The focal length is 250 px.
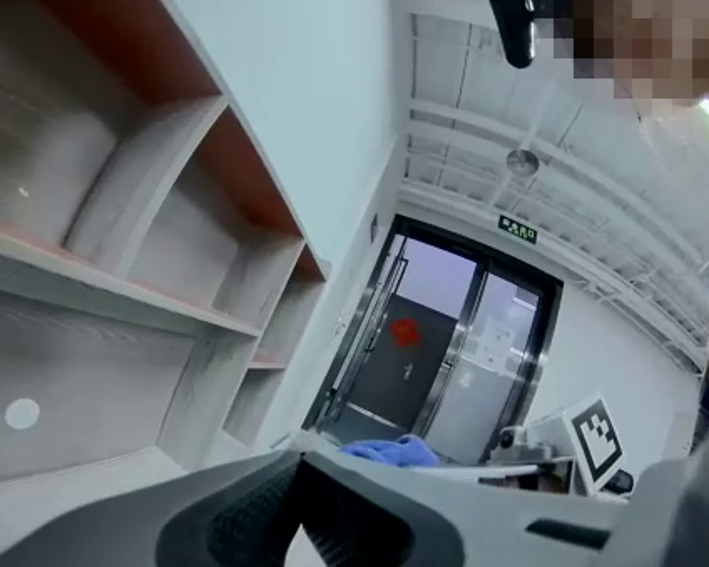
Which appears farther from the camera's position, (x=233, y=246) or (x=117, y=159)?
(x=233, y=246)

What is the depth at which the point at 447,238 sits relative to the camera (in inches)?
105.77

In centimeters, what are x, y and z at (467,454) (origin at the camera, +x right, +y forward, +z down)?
(117.2, 206.3, 157.3)

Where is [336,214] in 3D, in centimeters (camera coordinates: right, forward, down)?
(-6.7, 104.6, -28.3)

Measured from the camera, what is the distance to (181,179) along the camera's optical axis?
0.322 meters

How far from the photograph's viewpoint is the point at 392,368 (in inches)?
96.69

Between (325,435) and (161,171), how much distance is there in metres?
2.668

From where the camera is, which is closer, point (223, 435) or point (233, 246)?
point (233, 246)

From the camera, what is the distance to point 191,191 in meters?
0.347

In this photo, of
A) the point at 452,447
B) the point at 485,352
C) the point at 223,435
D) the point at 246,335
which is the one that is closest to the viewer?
the point at 246,335

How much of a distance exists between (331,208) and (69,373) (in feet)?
3.024

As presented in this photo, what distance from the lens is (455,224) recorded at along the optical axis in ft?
8.423

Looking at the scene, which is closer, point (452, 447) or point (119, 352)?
point (119, 352)

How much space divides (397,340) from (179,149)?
251.6cm

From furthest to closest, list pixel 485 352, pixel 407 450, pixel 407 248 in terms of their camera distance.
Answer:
pixel 407 248
pixel 485 352
pixel 407 450

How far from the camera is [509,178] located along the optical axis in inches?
77.38

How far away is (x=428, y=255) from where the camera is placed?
8.975ft

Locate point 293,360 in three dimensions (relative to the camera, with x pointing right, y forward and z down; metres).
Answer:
(-0.171, 0.679, 0.218)

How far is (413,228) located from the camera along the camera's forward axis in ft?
9.026

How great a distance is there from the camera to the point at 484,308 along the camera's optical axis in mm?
2502

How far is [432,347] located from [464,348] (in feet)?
1.014

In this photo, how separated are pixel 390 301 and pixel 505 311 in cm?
118.7

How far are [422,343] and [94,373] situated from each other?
2553mm
